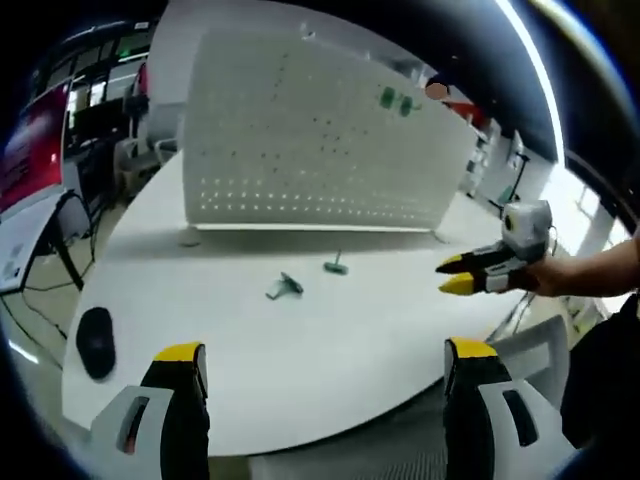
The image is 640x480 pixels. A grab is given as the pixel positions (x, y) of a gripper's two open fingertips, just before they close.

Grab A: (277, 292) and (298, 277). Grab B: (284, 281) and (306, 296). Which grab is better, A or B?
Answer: A

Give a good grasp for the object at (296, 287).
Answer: [[281, 294], [298, 278]]

